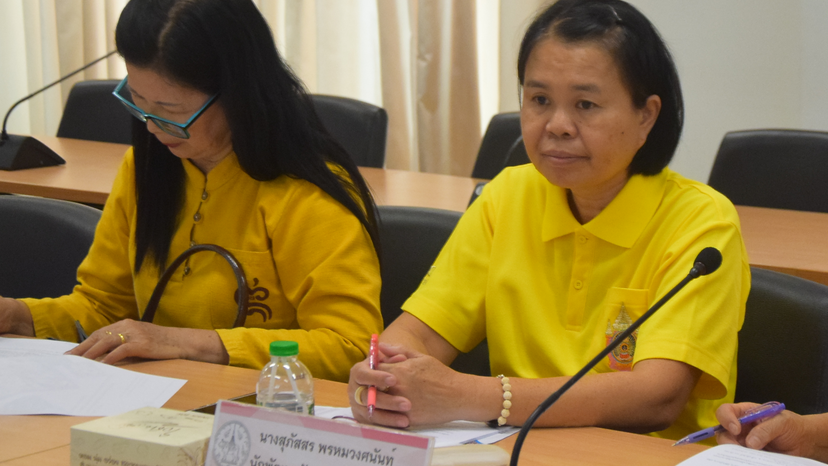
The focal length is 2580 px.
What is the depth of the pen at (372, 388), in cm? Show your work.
Opposite edges: (374, 334), (370, 414)
Actual size across the view ≈ 9.7 cm
Size in the image = √((374 - 370)² + (414 - 334)²) = 80 px
Distance = focal length · actual size / size in the image = 2580 · 9.7 / 80 = 312.8 cm
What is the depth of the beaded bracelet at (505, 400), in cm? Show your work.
Opposite edges: (504, 375), (503, 426)
Actual size across the view ≈ 6.2 cm
Size in the image = √((504 - 503)² + (426 - 375)²) = 51 px
Distance = focal length · actual size / size in the image = 2580 · 6.2 / 51 = 313.6 cm
